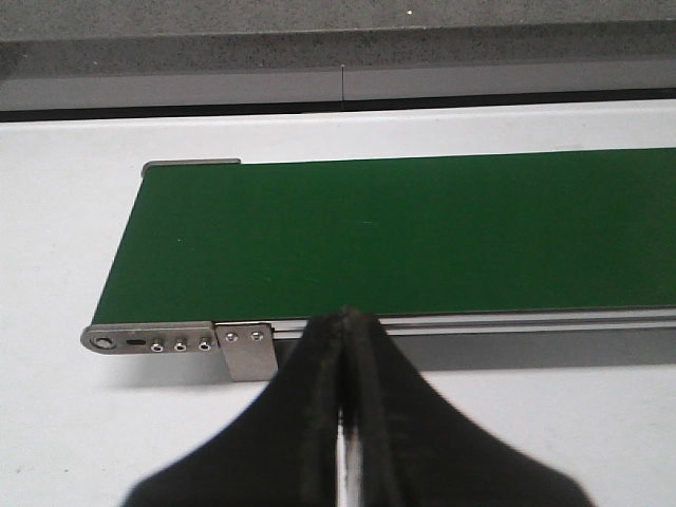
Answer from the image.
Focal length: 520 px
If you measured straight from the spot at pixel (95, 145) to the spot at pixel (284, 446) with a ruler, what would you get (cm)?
55.2 cm.
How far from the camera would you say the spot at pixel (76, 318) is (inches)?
15.8 in.
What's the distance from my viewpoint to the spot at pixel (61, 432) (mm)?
341 mm.
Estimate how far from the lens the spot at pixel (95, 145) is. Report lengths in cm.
54.7 cm.
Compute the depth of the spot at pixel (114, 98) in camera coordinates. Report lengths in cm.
56.8 cm.
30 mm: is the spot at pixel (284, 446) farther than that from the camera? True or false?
True.
